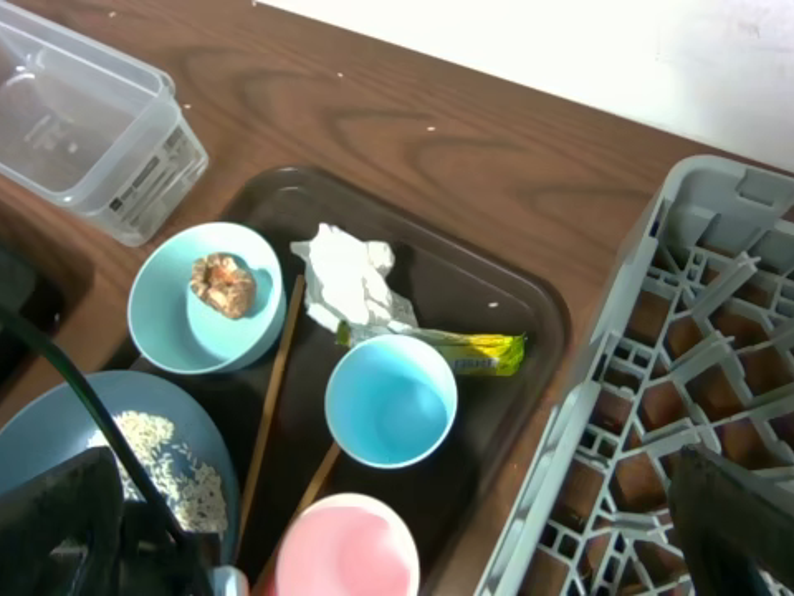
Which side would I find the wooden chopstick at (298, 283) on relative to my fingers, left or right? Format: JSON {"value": "left"}
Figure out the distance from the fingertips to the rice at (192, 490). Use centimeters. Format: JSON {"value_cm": 34.3}
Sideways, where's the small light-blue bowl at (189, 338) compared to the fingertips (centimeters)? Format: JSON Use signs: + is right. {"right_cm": -16.8}
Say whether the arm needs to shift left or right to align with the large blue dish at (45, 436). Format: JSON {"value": "left"}
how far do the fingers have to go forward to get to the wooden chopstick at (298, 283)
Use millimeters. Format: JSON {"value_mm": 331}
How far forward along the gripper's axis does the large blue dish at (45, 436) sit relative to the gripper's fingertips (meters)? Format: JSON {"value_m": 0.260}
